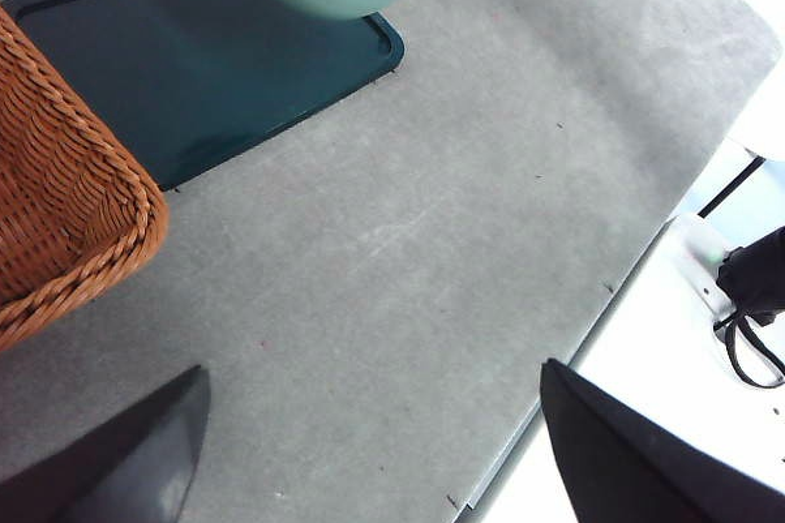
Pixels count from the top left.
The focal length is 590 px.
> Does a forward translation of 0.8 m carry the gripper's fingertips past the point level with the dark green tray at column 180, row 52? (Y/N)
Y
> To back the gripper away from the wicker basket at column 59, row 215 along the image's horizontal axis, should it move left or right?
right
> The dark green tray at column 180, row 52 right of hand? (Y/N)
N
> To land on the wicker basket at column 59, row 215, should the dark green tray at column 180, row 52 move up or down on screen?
down
